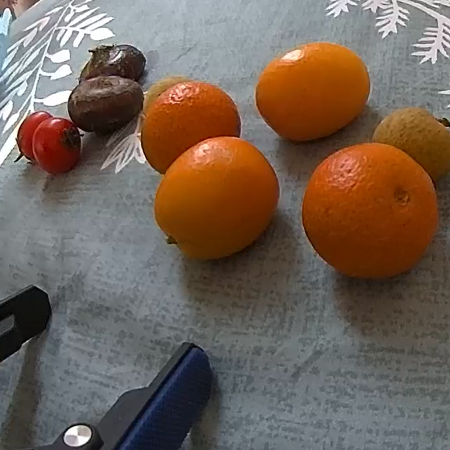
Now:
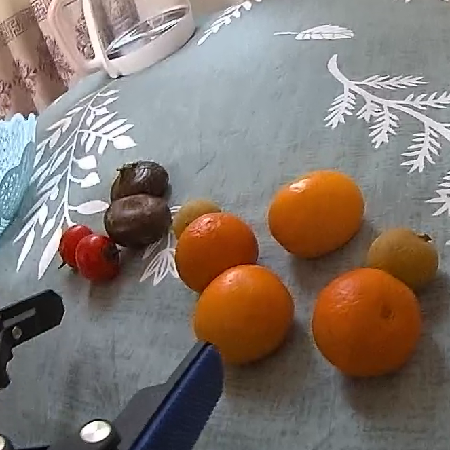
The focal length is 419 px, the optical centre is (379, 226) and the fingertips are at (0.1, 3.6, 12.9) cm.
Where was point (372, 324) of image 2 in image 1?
[382, 205]
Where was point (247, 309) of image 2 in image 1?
[221, 190]
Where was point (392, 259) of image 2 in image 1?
[405, 138]
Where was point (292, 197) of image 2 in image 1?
[285, 68]
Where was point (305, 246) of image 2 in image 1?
[297, 123]
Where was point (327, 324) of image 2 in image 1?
[324, 202]
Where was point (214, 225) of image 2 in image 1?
[192, 92]
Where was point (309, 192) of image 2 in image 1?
[306, 63]
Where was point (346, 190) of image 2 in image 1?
[349, 63]
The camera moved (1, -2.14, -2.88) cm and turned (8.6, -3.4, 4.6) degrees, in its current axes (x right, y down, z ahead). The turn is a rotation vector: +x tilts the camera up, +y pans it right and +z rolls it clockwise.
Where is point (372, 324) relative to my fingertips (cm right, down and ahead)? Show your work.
Same point in image 1: (382, 205)
Lens distortion: small
Corrected for the turn = (382, 205) rotated by (-8.6, 3.4, -4.6) degrees = (408, 267)
Parallax in y = 267 - 324 = -57 px
Pixels from centre = 267 - 226 = 41 px
Depth = (focal length * move down - pixels from centre * move ahead) / parallax = (419 * (-2.14) - 41 * (-2.88)) / (-57) = (-896.66 - (-118.08)) / (-57) = -778.58 / (-57) = 13.7 cm
Right of the camera = (x - centre x) * depth / focal length = (372 - 379) * 13.7 / 419 = -0.2 cm
Down from the camera = (y - centre y) * depth / focal length = (324 - 226) * 13.7 / 419 = 3.2 cm
From the fingertips = (right, down, depth) - fingertips = (-0.2, 3.2, 13.7) - (0.1, 3.6, 12.9) = (-0.3, -0.4, 0.8) cm
Would closing now pinch that exact spot? maybe
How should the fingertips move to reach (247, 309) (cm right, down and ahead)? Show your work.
Same point in image 1: (221, 190)
Lens distortion: too large to triangulate
Depth by eye ≈ 14.9 cm
Right of the camera ≈ -5.0 cm
Down from the camera ≈ 3.1 cm
From the fingertips = (right, down, depth) - fingertips = (-5.0, 3.1, 14.9) - (0.1, 3.6, 12.9) = (-5.1, -0.5, 2.0) cm
Would closing now pinch that exact spot? no
